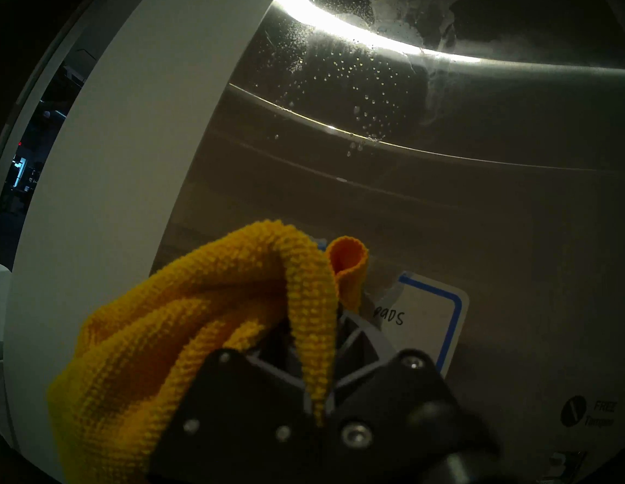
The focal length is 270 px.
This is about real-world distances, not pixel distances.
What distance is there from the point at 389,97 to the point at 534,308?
12.7 centimetres

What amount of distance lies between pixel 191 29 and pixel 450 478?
379mm

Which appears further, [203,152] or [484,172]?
[203,152]

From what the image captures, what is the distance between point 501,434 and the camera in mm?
97

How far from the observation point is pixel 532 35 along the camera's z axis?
0.412ft

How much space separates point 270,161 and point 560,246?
15.3 cm

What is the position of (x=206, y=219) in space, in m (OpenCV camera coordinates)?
(-0.059, -0.012, 0.145)

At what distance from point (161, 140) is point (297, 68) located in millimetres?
145

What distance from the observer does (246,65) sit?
162 mm

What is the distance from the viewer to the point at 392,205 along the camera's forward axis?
12.5cm

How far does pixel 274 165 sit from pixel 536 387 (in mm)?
168

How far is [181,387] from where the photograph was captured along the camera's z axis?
0.222ft

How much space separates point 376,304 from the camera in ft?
0.389

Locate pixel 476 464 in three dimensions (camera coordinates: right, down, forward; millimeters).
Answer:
(29, 39, 37)

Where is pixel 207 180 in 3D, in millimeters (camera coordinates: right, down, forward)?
(-61, -35, 150)

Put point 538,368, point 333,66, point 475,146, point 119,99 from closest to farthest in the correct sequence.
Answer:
point 538,368 < point 475,146 < point 333,66 < point 119,99

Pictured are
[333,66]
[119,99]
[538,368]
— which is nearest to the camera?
[538,368]

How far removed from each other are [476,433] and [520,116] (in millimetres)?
151

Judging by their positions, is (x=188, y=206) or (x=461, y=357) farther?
(x=188, y=206)

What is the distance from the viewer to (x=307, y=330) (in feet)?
0.216

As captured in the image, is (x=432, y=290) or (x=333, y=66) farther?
(x=333, y=66)

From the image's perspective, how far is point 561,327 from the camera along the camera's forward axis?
0.100m

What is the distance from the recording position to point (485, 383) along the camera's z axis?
0.104 meters
